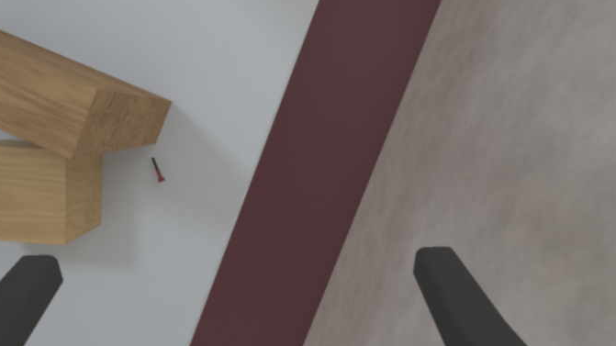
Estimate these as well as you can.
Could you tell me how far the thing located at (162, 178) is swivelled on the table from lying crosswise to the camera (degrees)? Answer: About 70 deg
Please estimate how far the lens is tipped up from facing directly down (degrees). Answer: About 7 deg
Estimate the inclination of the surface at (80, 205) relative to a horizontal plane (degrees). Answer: About 90 deg
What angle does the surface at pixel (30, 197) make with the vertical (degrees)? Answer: About 90 deg
